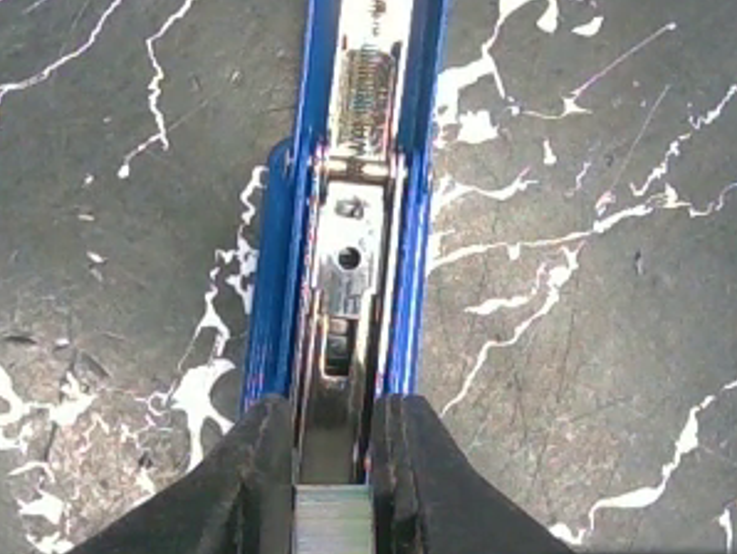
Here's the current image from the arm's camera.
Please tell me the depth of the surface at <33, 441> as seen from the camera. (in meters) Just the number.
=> 0.192
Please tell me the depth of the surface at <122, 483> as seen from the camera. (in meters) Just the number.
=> 0.193
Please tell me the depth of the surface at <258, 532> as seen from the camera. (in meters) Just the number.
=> 0.095
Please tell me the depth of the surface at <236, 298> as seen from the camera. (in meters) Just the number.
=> 0.194
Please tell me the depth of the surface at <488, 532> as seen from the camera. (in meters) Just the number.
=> 0.087
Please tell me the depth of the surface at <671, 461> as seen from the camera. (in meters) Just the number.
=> 0.201
